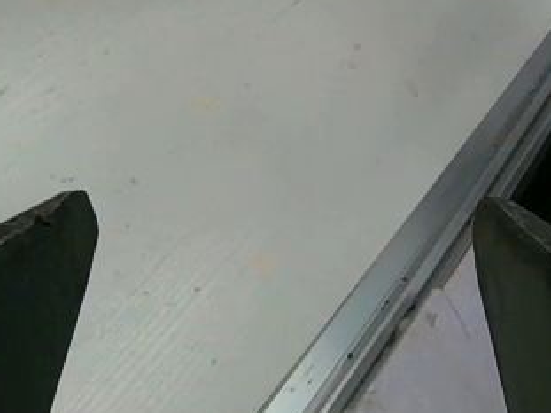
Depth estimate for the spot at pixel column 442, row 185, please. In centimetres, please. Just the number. 48.4
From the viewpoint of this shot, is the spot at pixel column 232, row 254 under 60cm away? yep
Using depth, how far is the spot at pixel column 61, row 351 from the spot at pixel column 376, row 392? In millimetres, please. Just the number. 306
